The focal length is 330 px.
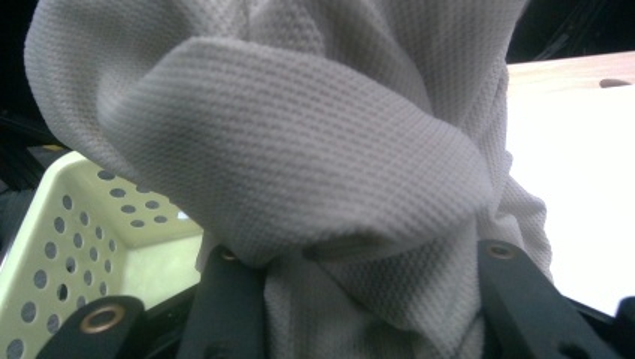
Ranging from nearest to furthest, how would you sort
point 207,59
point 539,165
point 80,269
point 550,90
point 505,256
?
point 207,59 → point 505,256 → point 80,269 → point 539,165 → point 550,90

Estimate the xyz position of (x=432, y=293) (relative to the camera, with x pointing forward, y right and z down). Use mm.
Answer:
(60, 22, 22)

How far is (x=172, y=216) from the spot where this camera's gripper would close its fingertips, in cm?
15.5

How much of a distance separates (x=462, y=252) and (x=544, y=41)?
1.683m

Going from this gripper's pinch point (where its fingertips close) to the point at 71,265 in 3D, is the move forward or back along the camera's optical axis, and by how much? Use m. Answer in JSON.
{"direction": "forward", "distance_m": 0.053}

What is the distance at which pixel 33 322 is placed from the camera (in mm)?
136

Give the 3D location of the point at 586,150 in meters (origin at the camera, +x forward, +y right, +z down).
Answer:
(0.306, 0.258, -0.027)

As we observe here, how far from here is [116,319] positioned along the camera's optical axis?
0.189ft

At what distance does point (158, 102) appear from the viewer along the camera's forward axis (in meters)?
0.052

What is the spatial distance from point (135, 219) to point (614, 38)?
164.1cm

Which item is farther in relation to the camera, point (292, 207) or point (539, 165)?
point (539, 165)

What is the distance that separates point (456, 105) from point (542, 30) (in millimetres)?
1657

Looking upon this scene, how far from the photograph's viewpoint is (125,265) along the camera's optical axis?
0.701 ft

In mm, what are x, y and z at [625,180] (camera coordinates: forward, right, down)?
(282, 271, 1)

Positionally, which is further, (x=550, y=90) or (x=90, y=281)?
(x=550, y=90)

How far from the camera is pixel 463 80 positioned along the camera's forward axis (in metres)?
0.062

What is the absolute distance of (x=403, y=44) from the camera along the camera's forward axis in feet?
0.192

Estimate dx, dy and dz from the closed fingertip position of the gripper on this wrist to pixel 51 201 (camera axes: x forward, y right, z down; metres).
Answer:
(0.049, -0.144, 0.005)

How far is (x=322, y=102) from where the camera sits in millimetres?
51

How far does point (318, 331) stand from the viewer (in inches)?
2.56

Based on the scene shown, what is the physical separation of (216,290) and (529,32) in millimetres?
1717

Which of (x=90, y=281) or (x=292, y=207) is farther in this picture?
(x=90, y=281)

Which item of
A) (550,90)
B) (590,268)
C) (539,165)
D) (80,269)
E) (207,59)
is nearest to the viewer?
(207,59)

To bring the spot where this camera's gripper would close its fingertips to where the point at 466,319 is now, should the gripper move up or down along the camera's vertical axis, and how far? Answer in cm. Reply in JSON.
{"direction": "down", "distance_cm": 2.1}

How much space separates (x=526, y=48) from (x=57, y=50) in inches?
68.51

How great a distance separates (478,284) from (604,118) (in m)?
0.392

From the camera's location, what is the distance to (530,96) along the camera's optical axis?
36.2 cm
